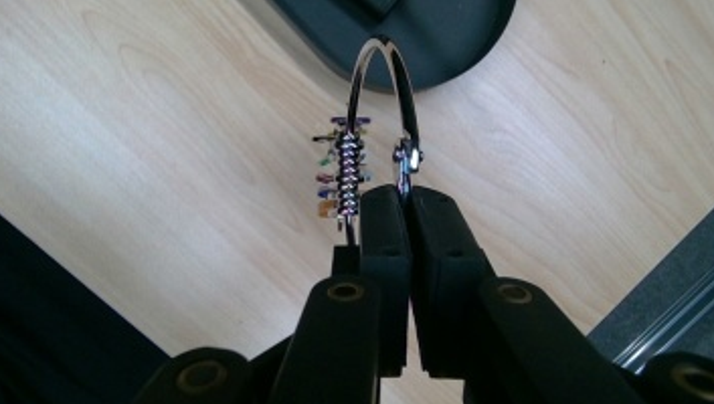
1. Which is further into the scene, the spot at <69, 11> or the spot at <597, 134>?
The spot at <597, 134>
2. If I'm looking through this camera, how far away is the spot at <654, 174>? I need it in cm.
Approx. 34.6 cm
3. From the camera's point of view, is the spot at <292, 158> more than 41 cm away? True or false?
False
